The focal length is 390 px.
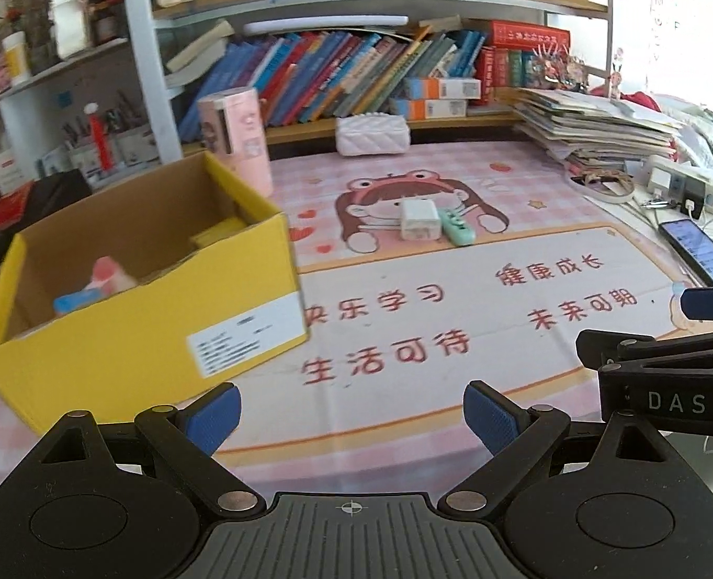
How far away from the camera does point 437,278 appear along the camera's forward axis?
37.1 centimetres

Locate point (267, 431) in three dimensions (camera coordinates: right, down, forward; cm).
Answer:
(-6.1, 9.8, 25.1)

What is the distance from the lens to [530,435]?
0.261 ft

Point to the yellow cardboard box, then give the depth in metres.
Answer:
[143,319], 0.218 metres

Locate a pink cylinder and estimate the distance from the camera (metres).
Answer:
(234, 138), 0.460 metres

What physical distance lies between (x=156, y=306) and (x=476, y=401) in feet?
0.633

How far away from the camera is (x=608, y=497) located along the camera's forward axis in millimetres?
52

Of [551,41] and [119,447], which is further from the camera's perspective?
[551,41]

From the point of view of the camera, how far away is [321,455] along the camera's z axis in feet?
0.775

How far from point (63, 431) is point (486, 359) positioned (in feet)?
0.914

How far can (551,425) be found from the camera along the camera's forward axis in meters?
0.083

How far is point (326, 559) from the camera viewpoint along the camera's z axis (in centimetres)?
4.6

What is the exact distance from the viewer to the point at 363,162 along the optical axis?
629 mm

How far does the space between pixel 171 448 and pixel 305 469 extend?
174 mm

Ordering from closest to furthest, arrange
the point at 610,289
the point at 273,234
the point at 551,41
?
the point at 273,234 < the point at 610,289 < the point at 551,41

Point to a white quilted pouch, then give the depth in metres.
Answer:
[374,133], 0.609 metres

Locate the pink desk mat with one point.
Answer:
(456, 381)

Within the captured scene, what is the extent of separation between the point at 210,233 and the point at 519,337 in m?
0.272

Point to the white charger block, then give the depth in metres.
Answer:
[419,219], 0.411 metres

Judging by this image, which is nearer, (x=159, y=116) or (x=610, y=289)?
(x=610, y=289)

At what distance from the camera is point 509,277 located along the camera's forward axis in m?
0.365

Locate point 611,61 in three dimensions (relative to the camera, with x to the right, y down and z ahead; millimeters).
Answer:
(549, -492, 600)
